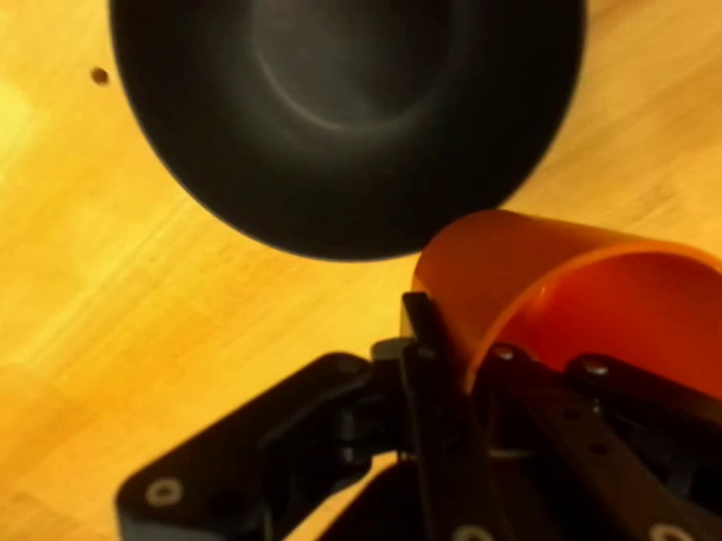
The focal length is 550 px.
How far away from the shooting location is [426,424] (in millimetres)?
95

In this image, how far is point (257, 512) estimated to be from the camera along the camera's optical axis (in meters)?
0.09

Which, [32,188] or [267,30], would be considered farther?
[32,188]

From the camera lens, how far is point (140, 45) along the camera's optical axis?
0.21 meters

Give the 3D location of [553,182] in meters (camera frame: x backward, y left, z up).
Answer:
(-0.291, -0.099, 0.045)

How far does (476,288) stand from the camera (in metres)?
0.14

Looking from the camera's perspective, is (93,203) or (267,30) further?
(93,203)

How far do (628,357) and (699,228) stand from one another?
0.16 meters

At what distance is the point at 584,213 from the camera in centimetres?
29.9

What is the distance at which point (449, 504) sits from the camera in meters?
0.07

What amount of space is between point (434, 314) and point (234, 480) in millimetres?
80

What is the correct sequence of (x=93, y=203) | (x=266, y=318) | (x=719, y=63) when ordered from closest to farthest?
(x=719, y=63), (x=93, y=203), (x=266, y=318)

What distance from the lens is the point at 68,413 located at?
420mm

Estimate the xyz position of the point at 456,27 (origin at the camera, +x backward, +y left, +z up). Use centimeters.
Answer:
(-25.1, -4.2, 10.9)

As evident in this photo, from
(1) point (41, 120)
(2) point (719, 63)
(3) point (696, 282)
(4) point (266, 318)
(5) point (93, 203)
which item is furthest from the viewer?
(4) point (266, 318)

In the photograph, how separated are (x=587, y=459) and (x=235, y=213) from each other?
7.49 inches

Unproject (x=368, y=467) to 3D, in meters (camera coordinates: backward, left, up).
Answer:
(-0.125, -0.002, -0.045)

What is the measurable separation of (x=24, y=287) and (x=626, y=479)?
37.6 cm

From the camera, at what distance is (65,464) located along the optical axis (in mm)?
457

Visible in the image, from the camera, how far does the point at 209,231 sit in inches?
12.60

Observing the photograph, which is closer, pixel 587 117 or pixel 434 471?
pixel 434 471

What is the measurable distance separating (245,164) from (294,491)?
186 millimetres

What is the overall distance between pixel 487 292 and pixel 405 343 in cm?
2.4
